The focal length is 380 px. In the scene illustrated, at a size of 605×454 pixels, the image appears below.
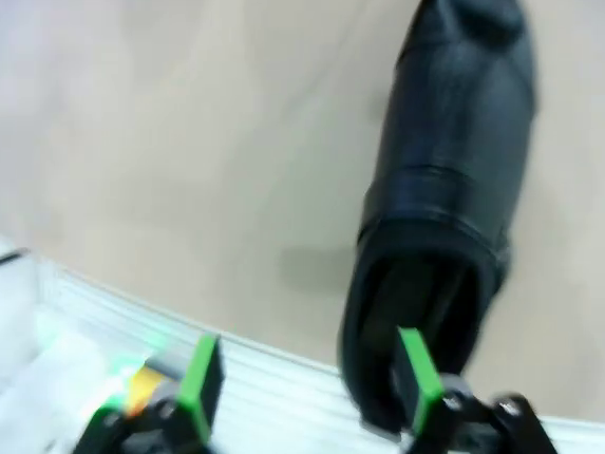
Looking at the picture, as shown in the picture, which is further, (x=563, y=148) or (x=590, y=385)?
(x=590, y=385)

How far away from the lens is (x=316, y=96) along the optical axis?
23.8 cm

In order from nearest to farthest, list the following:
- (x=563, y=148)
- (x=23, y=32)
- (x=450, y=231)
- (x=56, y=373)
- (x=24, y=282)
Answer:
(x=450, y=231)
(x=563, y=148)
(x=23, y=32)
(x=56, y=373)
(x=24, y=282)

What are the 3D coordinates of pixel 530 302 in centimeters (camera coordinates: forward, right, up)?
(23.8, 16.3, -5.3)

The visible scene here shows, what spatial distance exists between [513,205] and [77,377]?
0.567 metres

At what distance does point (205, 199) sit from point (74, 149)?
14.2 centimetres

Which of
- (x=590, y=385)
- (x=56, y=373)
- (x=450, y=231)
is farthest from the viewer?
(x=56, y=373)

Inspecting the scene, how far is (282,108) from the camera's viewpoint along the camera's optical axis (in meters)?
0.246

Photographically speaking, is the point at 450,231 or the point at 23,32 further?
the point at 23,32

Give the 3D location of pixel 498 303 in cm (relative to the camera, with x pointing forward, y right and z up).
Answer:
(24.4, 13.9, -5.3)

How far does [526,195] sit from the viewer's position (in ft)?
0.725

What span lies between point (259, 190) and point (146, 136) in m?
0.102

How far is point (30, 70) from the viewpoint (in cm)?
28.9

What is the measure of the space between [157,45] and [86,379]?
18.48 inches

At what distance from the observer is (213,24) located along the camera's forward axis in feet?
0.786

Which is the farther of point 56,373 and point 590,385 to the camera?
point 56,373

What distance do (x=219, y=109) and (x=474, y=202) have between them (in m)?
0.180

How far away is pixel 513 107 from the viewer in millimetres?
173

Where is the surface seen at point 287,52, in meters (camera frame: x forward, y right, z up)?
(0.234, -0.010, 0.114)

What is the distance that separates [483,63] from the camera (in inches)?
6.65

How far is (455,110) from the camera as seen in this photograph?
169 mm

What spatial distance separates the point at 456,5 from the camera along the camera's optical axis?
172 mm

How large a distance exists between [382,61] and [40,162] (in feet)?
1.054
